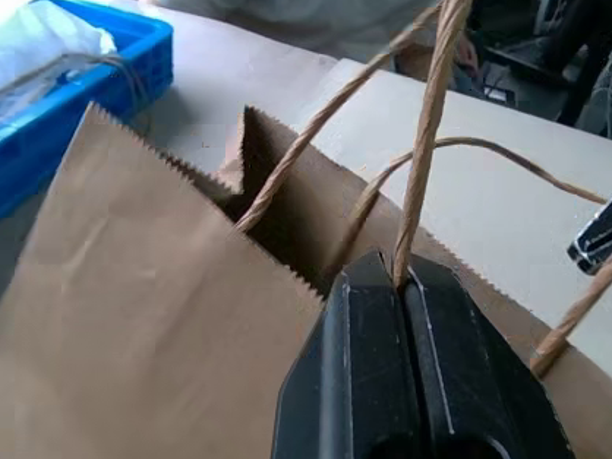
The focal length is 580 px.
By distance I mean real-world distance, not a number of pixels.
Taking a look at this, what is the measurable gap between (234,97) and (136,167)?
412mm

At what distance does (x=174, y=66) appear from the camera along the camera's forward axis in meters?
0.565

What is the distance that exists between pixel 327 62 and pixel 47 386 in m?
0.552

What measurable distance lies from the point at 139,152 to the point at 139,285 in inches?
1.25

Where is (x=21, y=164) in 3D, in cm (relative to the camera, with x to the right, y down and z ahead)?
(-17.3, -4.0, 36.3)

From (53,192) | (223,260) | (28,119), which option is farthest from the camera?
(28,119)

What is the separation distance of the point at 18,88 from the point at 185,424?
30.1cm

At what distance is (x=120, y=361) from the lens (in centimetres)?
13.4

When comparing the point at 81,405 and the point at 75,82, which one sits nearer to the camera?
the point at 81,405

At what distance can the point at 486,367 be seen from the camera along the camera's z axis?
64 mm

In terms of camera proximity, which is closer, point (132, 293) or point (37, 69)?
point (132, 293)

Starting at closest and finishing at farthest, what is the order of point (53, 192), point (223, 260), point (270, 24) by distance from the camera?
1. point (223, 260)
2. point (53, 192)
3. point (270, 24)

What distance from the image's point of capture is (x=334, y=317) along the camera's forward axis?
7.3 cm

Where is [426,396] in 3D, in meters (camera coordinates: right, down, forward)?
(0.013, 0.018, 0.062)

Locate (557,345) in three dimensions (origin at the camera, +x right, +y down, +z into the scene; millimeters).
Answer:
(44, 21, 99)

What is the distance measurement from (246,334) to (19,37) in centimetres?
32.4

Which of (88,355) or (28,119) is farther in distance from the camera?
(28,119)

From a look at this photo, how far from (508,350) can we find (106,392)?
103mm

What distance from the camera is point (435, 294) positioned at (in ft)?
0.249

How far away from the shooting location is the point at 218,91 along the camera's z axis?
542mm

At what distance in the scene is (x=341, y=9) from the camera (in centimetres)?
83.4

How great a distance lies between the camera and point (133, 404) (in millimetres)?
131

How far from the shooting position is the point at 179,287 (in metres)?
0.123
